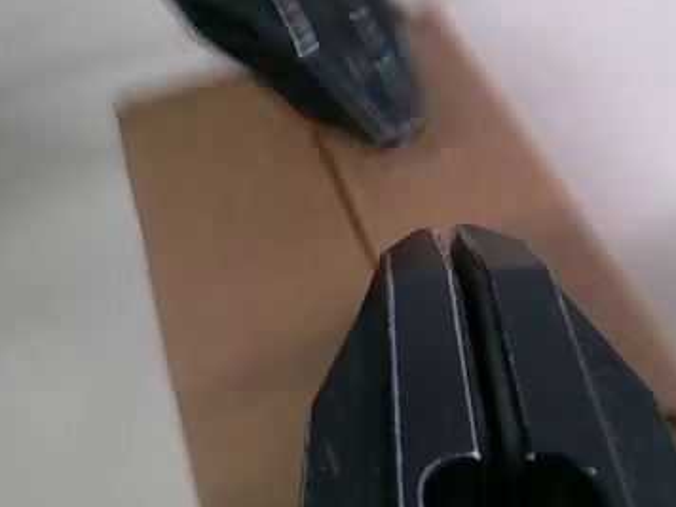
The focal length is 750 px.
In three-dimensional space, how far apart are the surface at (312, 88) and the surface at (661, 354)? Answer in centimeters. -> about 6.6 cm
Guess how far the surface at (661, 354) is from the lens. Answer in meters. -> about 0.095 m
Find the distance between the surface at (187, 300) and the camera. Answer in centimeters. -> about 11.7 cm
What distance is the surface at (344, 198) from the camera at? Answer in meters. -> about 0.122 m
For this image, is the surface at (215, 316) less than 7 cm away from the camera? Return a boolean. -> false
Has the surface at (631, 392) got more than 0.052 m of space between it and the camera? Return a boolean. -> true
